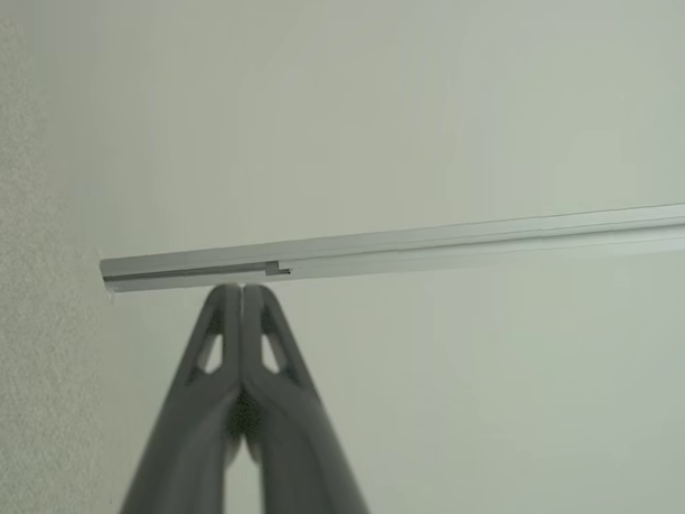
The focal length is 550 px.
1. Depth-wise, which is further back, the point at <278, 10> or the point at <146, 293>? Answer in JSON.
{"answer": "point at <146, 293>"}
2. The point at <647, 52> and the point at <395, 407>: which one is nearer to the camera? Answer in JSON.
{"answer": "point at <647, 52>"}
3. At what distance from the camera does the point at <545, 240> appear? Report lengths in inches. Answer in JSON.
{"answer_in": 29.6}
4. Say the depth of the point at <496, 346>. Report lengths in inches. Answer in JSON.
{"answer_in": 32.2}
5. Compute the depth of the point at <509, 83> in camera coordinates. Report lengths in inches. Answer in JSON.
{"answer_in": 26.2}
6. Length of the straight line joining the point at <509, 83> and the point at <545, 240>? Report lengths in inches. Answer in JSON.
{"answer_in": 8.2}
